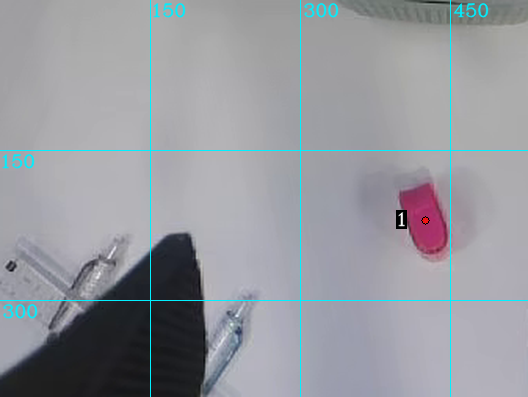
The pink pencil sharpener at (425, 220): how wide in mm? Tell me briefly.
19 millimeters or so.
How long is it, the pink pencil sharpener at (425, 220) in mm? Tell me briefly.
Best guess, 39 millimeters.
